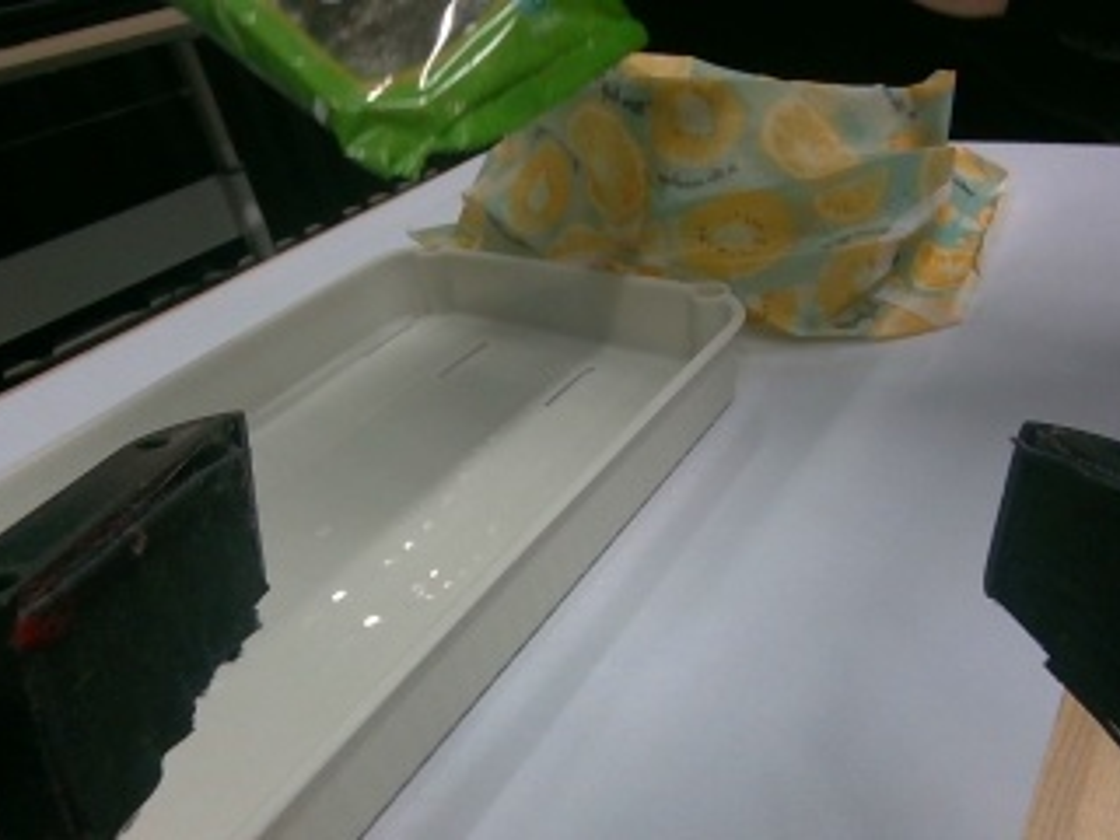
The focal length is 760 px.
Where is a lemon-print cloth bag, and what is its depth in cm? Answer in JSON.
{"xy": [792, 190], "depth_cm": 31.5}
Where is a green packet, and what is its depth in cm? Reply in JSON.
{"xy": [421, 75], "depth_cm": 21.1}
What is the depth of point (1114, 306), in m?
0.32
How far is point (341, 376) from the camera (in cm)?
37.6
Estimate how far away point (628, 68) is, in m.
0.32
